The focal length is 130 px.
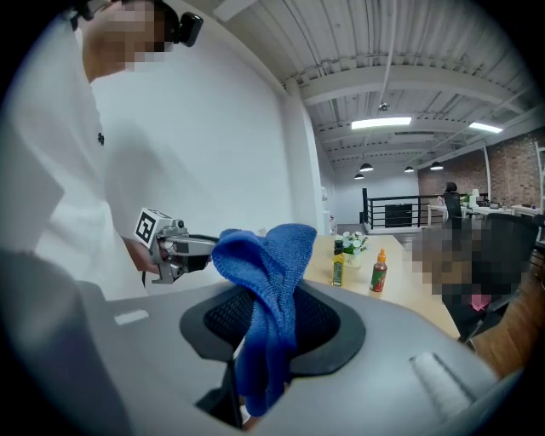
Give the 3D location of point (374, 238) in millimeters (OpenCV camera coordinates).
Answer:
(857, 194, 931)

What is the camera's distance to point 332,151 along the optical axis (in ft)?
15.18

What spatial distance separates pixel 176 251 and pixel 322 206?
1.93 metres

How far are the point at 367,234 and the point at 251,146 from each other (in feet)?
11.67

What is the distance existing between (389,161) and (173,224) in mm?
7117

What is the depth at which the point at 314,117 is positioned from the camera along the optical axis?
245.2cm

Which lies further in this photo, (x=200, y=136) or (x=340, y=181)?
(x=340, y=181)

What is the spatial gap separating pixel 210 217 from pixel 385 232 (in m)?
3.93

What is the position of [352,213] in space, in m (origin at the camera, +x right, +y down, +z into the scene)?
(3.887, -0.105, 5.764)

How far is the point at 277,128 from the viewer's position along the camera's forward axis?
4.248ft

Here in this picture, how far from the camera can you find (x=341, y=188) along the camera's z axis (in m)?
5.84

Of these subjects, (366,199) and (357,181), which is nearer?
(366,199)

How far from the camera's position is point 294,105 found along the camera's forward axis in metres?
1.41

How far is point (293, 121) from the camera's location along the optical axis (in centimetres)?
144.9

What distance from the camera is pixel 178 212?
1.613 feet

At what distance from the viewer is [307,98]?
148.5 centimetres

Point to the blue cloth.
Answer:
(271,273)

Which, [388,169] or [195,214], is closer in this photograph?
[195,214]
